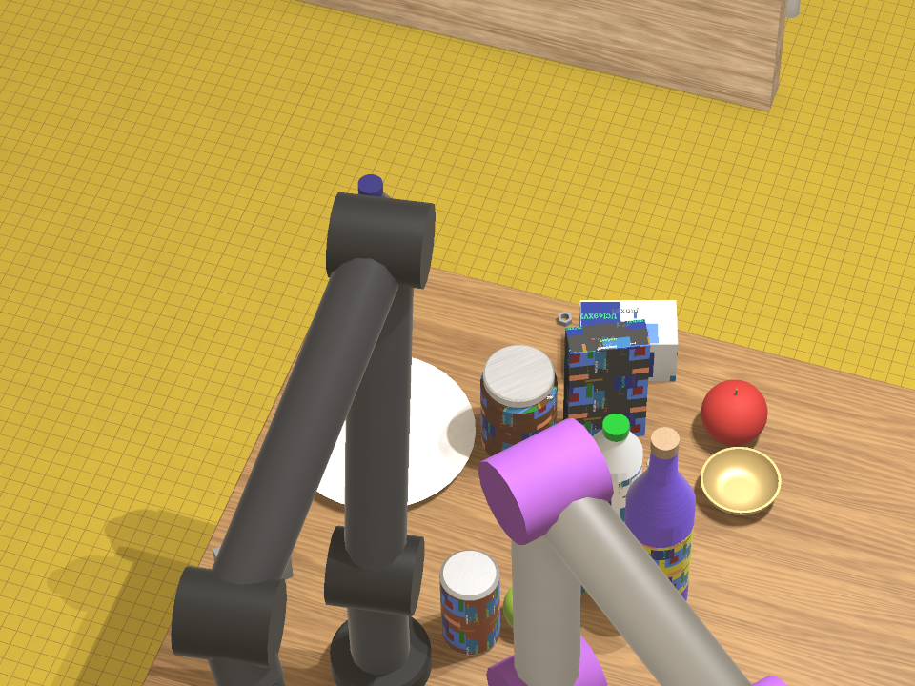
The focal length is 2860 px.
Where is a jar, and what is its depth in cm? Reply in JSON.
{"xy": [517, 396], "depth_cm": 325.3}
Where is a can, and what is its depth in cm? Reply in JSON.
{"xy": [470, 601], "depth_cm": 310.7}
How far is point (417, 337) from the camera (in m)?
3.47
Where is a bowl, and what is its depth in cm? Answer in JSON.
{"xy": [741, 480], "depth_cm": 333.3}
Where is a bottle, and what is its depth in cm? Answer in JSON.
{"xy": [663, 510], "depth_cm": 306.3}
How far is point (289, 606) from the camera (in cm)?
324.3
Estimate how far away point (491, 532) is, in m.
3.30
